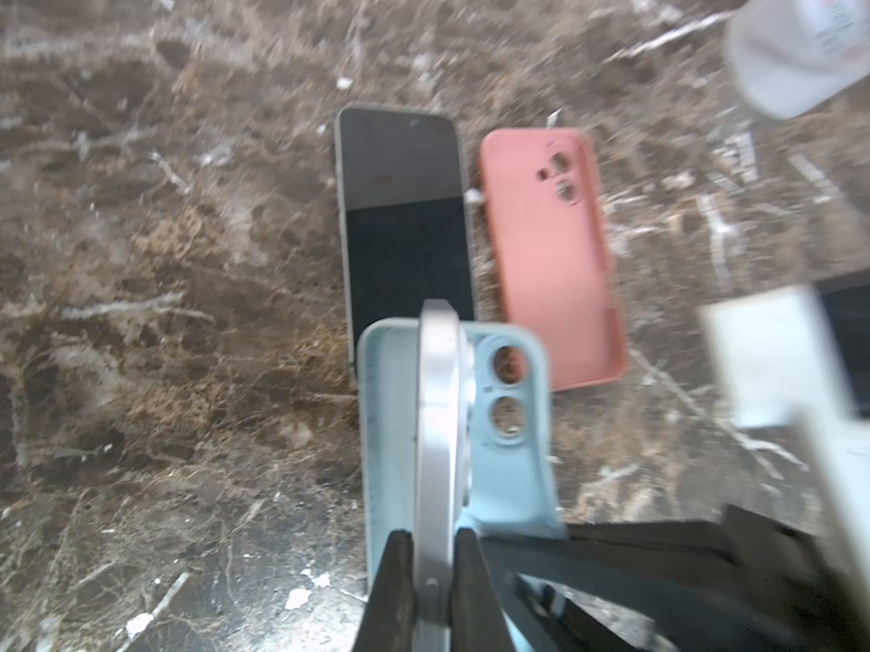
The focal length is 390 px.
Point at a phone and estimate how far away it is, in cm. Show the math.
Location: (404, 215)
Opposite edges: (341, 240), (470, 231)
Size in pixels = sqrt((470 - 341)**2 + (240 - 231)**2) = 129 px
Real size ~ 7.2 cm
Distance = focal length * real size / size in pixels = 390 * 7.2 / 129 = 21.8 cm
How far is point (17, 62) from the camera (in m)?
0.182
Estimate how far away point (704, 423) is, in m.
0.258
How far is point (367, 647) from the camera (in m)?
0.062
